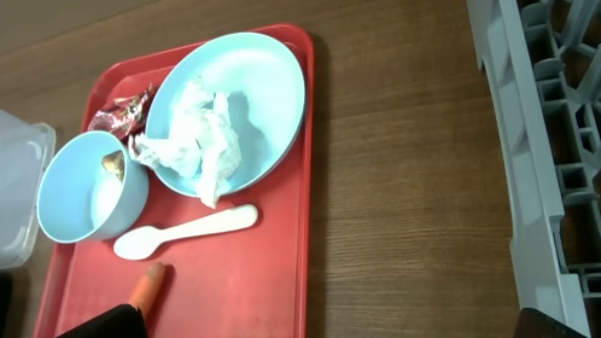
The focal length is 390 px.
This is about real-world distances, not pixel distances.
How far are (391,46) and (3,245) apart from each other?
486 mm

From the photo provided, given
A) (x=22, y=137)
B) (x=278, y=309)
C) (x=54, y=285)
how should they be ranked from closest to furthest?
(x=278, y=309)
(x=54, y=285)
(x=22, y=137)

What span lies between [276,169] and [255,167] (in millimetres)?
22

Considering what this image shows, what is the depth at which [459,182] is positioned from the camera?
31.1 cm

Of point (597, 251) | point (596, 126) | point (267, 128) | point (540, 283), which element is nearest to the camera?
point (540, 283)

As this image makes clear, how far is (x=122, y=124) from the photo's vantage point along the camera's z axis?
471 mm

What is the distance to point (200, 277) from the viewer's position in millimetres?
372

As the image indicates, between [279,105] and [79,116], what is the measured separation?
0.294 m

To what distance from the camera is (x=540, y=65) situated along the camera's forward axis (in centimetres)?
28.6

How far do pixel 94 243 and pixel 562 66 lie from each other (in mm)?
477

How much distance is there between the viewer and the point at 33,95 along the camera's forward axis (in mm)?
580

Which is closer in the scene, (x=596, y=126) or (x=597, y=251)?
(x=597, y=251)

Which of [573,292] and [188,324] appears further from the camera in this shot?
[188,324]

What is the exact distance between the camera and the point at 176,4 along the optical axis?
527 millimetres

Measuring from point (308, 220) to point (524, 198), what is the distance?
17.4cm

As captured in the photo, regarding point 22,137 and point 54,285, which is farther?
point 22,137

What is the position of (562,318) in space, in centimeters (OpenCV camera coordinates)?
(12.7, 7.2, 17.7)

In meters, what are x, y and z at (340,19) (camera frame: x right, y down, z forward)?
(0.043, -0.157, 0.415)

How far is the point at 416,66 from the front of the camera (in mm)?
362

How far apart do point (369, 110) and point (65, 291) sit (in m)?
0.375

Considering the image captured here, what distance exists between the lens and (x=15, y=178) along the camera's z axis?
0.486 metres

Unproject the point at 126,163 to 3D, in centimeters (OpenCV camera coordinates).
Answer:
(-17.0, -0.5, 39.4)

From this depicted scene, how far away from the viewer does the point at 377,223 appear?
1.069 ft
